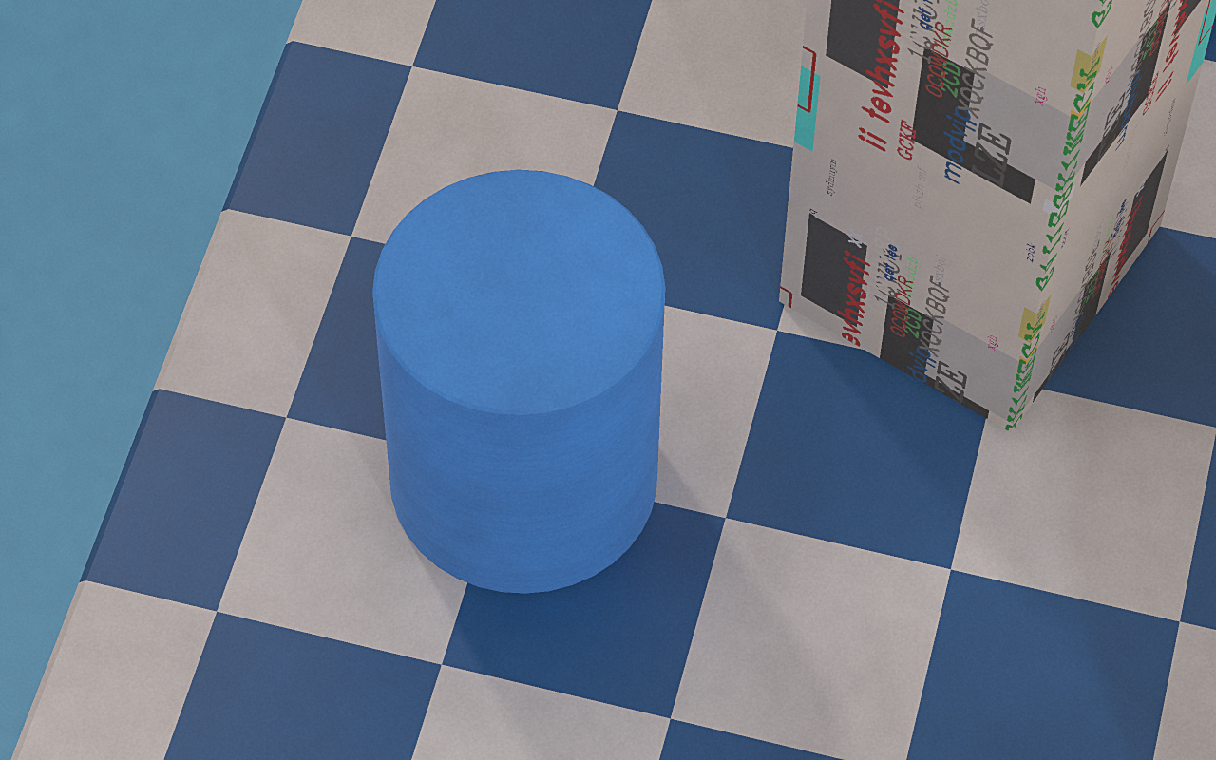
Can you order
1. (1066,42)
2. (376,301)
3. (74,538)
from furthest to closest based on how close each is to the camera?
1. (74,538)
2. (376,301)
3. (1066,42)

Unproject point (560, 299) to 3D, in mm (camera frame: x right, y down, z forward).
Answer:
(-10, -17, 725)

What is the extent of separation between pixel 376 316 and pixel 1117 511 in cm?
18.5

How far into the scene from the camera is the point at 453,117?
2.784 feet

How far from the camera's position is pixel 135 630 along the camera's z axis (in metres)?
0.773

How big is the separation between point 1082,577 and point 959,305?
0.069 metres

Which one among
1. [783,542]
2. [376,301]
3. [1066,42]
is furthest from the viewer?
[783,542]

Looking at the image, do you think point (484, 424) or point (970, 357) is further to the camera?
point (970, 357)

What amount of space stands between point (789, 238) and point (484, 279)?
0.319ft

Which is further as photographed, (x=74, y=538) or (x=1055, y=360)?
(x=74, y=538)

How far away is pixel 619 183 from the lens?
83.8 centimetres

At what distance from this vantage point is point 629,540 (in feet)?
2.563

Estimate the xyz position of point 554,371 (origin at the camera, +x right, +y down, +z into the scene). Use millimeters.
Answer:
(-11, -2, 716)

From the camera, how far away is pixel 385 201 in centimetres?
83.5

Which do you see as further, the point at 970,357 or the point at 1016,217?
the point at 970,357

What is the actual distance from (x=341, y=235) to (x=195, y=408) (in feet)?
0.193

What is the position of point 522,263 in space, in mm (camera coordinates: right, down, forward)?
(-18, -25, 730)

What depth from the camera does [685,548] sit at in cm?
78.5

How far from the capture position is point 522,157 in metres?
0.842

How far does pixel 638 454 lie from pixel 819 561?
0.057 m

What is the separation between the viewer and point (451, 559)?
0.773 m

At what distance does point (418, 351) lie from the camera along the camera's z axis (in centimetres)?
71.8

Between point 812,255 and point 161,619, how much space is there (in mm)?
171
